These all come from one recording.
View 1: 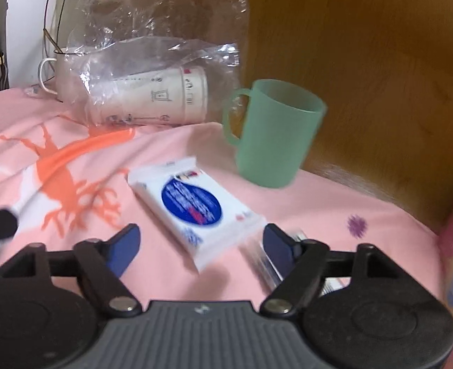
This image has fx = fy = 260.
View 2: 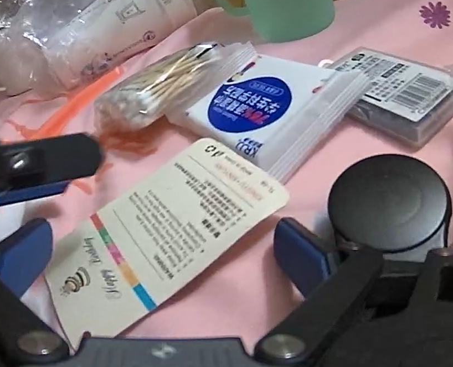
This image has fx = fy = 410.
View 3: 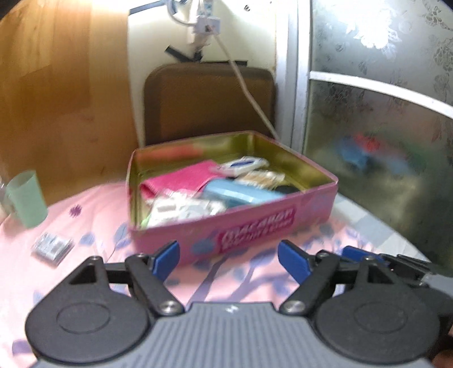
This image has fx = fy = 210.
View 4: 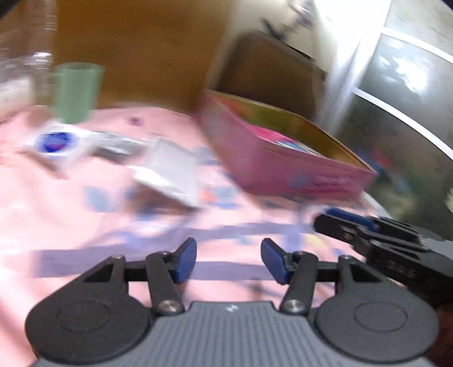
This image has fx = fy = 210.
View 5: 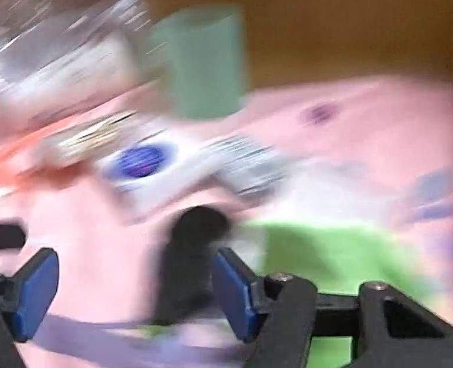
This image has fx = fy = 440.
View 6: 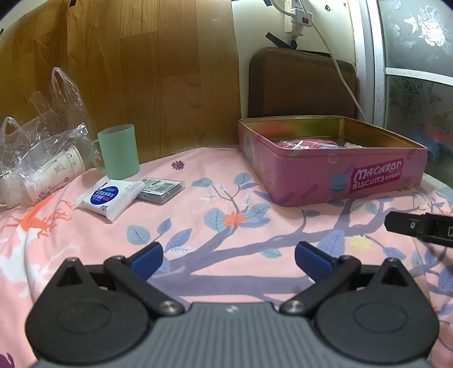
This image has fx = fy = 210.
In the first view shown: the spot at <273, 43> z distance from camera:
32.2 cm.
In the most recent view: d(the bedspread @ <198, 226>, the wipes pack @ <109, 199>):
13.9 cm.
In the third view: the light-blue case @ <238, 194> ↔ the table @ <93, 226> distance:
25.0 cm.
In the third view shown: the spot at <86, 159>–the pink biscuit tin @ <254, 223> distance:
40.9 cm.
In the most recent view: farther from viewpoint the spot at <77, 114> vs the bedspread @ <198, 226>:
The spot at <77, 114>.
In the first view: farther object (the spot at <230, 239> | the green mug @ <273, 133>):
The green mug @ <273, 133>.
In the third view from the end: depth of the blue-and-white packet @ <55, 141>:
18.3 cm.
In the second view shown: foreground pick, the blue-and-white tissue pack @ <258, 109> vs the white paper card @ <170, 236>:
The white paper card.
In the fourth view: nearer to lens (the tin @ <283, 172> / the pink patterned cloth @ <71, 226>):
The pink patterned cloth.
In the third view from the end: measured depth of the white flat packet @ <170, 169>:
21.0 cm.
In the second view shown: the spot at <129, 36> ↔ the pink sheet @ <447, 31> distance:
28.2 cm.
